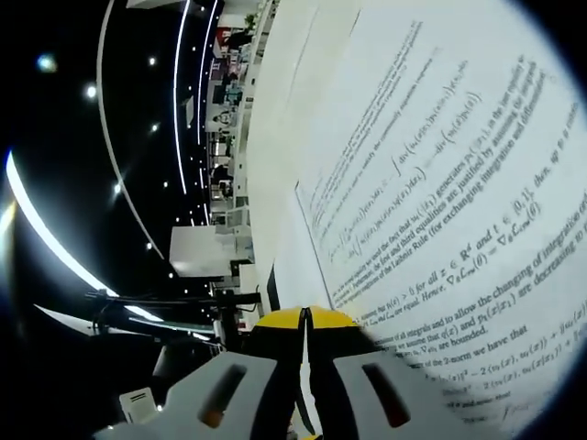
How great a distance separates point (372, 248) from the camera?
7.5 cm

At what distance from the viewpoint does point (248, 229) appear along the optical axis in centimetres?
336.6

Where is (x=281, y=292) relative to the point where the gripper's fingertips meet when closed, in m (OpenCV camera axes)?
(-0.033, 0.036, 0.137)

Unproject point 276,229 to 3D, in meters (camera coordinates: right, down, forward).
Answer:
(-0.036, 0.008, 0.281)

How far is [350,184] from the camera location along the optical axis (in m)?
0.09

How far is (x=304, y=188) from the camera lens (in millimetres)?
147

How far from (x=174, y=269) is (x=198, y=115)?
14.758 feet

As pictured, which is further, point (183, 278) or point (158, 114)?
point (183, 278)

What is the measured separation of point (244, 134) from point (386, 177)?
8.810ft

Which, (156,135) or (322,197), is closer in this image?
(322,197)

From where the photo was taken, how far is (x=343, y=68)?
8.4 centimetres

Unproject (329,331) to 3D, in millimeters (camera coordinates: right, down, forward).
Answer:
(13, 50, 79)

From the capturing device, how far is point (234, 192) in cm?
292.8

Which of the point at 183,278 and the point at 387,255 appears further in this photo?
the point at 183,278

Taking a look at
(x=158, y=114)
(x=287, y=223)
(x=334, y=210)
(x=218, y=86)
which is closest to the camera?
(x=334, y=210)

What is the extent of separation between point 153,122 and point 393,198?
476.1 centimetres

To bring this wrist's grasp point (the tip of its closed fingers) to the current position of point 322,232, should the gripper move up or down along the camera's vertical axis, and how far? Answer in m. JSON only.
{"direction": "up", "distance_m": 0.057}

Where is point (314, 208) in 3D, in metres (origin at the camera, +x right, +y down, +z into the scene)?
(0.009, -0.011, 0.131)

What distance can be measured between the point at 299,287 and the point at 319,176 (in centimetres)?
10.4

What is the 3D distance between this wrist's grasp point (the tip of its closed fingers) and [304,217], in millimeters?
71

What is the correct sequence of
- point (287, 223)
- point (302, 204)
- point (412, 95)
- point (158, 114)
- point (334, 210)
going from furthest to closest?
point (158, 114) → point (287, 223) → point (302, 204) → point (334, 210) → point (412, 95)

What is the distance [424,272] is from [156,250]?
4.64 metres

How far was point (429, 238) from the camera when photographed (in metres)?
0.05

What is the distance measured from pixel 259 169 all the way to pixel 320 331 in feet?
1.39

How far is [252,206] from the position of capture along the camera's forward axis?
594 mm

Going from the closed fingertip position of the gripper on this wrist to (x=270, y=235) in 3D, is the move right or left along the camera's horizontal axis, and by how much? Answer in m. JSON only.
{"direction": "left", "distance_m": 0.058}

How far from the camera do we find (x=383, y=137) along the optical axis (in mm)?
65
